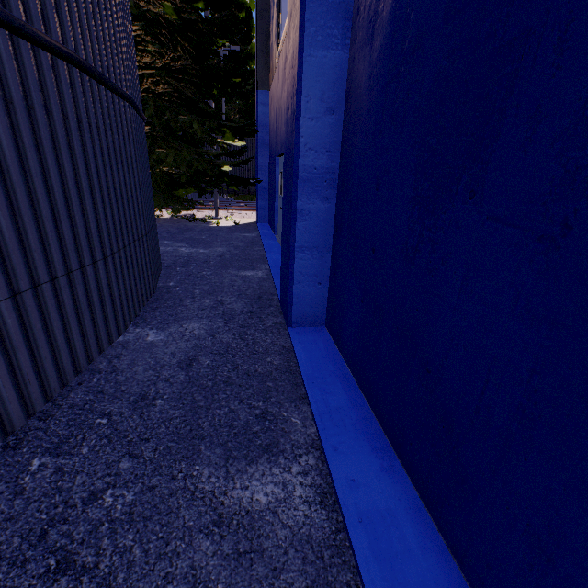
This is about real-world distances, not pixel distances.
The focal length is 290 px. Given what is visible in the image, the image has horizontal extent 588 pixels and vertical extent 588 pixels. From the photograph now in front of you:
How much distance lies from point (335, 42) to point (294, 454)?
12.0ft

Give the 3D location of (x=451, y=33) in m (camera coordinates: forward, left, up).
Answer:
(1.47, -0.79, 1.30)

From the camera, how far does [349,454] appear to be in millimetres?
2090

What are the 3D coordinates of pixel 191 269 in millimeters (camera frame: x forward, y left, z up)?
(6258, 2180, 518)

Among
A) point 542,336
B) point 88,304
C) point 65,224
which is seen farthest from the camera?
point 88,304

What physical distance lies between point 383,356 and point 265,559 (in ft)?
4.71

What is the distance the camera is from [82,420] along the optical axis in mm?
2334

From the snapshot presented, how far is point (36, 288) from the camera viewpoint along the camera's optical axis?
7.67 feet

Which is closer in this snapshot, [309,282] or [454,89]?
[454,89]

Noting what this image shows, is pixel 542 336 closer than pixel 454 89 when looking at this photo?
Yes

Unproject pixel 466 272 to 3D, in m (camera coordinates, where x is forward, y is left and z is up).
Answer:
(1.40, -0.82, 0.10)

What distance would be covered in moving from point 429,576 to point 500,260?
1.56m

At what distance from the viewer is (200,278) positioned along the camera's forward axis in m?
5.71

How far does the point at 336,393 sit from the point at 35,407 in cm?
250

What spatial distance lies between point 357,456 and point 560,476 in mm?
1290

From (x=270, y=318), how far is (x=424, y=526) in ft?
9.58

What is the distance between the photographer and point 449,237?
151cm

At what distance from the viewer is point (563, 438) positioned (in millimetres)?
981

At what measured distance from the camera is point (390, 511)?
174 cm

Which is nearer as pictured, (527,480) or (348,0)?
(527,480)

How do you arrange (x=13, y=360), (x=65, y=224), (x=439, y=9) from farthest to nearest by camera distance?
(x=65, y=224)
(x=13, y=360)
(x=439, y=9)

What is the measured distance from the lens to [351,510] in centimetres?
173

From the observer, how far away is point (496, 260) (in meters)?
1.23
